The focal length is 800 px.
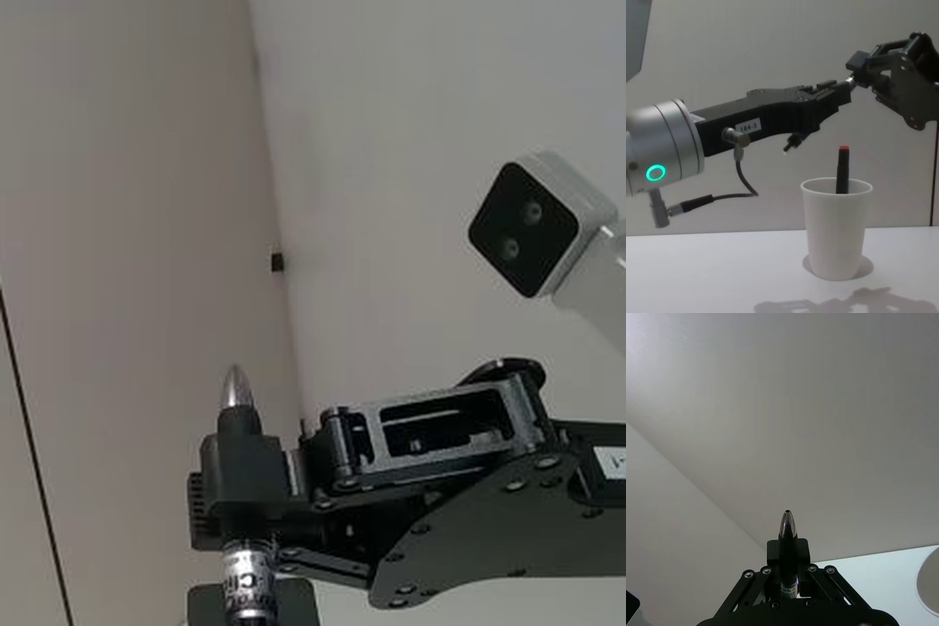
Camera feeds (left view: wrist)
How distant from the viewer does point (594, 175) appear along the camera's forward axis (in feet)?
2.334

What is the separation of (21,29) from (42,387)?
0.749ft

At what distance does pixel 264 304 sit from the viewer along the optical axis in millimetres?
797

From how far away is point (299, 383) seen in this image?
0.862 m

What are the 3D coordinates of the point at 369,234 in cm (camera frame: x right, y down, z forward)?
(5.3, -7.7, 79.5)

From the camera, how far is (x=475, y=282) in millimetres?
770

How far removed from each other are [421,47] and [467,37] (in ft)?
0.134

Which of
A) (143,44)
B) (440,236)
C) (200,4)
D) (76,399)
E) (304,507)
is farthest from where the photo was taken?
(440,236)

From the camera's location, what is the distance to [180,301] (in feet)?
2.153

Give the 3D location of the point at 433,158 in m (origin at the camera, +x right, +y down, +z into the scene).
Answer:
(0.109, -0.143, 0.756)

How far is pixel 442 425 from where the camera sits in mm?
184

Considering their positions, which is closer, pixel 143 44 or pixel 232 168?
pixel 143 44

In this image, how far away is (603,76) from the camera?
69.2 centimetres

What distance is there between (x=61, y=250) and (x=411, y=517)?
0.385 metres

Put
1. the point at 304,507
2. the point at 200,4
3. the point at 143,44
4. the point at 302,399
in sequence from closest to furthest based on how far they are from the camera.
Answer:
the point at 304,507 < the point at 143,44 < the point at 200,4 < the point at 302,399

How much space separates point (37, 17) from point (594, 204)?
375mm

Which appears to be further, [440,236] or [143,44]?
[440,236]

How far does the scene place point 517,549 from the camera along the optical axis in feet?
0.739

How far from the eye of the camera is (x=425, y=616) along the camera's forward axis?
1.976ft

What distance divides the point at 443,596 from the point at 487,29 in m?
0.477

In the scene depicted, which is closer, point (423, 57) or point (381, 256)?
point (423, 57)

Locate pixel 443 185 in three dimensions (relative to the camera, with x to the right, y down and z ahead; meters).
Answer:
(0.119, -0.117, 0.759)

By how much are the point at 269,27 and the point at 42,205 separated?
370 millimetres
